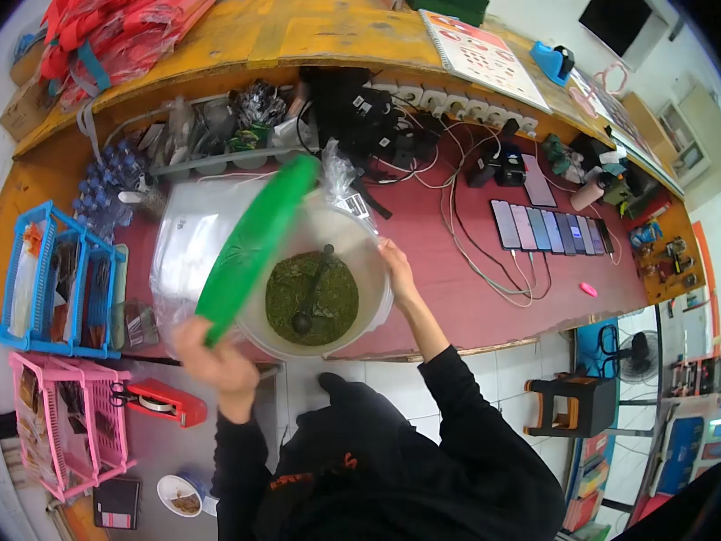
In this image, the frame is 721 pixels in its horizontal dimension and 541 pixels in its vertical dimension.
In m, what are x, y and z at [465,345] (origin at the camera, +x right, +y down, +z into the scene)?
(0.261, 0.183, 0.634)

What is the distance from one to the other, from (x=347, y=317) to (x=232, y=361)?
15.31 inches

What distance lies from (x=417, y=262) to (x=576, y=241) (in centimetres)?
70.8

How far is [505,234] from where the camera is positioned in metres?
0.77

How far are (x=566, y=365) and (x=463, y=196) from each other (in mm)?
1537

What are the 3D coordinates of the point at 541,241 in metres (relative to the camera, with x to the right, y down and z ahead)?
(0.610, -0.101, 0.785)

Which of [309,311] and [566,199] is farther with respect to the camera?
[566,199]

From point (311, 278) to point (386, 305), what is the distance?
0.23 meters

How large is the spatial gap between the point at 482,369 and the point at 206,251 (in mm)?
1530

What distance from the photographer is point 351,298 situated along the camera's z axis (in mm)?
613

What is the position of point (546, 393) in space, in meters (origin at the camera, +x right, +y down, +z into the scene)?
(1.169, 0.745, 1.314)

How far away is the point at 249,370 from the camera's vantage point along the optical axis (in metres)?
0.25

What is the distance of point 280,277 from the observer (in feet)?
1.91

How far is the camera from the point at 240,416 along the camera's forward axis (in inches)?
9.96

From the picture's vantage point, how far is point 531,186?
0.87 meters

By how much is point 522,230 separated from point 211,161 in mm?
951

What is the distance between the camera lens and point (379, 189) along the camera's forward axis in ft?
2.42

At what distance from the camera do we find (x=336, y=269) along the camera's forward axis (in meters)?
0.62

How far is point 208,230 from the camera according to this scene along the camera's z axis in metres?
0.62
